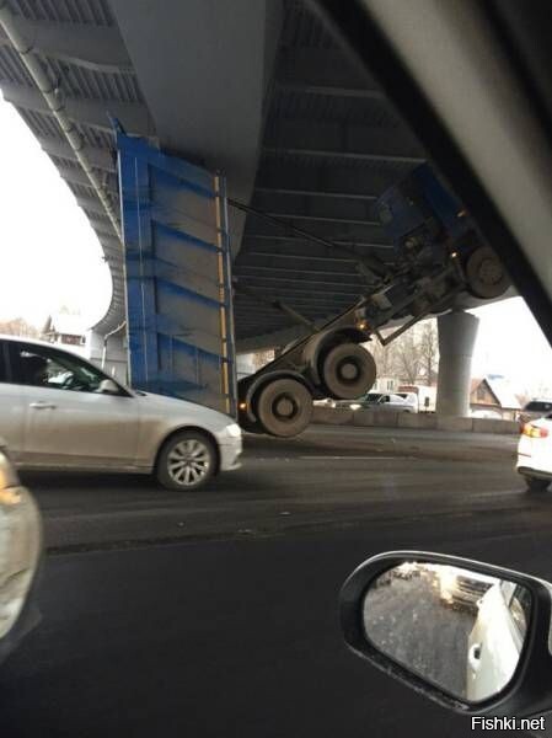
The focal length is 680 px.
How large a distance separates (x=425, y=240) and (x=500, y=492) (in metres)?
5.45

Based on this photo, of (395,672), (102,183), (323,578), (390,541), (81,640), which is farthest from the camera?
(102,183)

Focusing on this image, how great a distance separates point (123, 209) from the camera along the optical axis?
11.0 metres

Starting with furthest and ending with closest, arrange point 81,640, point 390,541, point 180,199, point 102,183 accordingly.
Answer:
point 102,183 > point 180,199 > point 390,541 > point 81,640

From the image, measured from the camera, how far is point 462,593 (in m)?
1.96

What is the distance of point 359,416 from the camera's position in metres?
25.9

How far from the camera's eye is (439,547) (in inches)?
247

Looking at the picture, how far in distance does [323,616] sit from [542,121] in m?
3.61

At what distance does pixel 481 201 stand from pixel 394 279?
12.7 metres

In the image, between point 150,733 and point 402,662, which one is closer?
point 402,662

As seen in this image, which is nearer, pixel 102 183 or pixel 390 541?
pixel 390 541

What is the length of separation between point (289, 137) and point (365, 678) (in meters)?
10.9

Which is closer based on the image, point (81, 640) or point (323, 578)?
point (81, 640)

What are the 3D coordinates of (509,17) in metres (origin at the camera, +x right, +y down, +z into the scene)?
(0.40, -0.61, 1.18)

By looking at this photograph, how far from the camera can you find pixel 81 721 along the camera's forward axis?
2867 millimetres

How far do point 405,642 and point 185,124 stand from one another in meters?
9.81

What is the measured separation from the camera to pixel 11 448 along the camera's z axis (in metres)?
7.27

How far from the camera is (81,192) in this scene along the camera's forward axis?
20828 millimetres

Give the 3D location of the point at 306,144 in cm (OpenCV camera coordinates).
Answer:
(57, -418, 1273)

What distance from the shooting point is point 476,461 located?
14516mm

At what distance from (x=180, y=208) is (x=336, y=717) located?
9505 mm

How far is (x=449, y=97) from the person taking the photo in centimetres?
132

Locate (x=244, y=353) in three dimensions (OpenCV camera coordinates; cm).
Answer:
(-265, -127, 5666)
